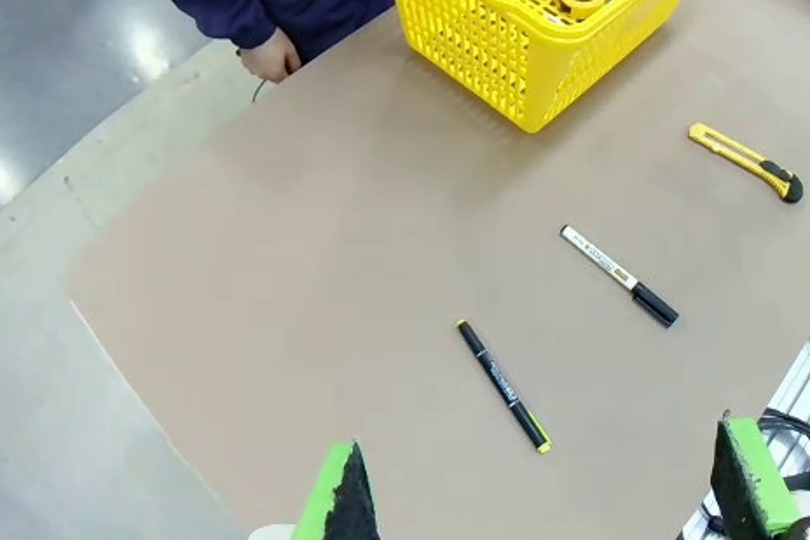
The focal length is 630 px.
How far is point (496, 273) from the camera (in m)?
0.58
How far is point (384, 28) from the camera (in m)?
0.70
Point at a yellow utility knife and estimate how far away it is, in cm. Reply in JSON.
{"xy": [786, 184], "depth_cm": 64.5}
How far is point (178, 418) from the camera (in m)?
0.49
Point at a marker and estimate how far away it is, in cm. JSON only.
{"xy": [646, 297], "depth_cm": 57.3}
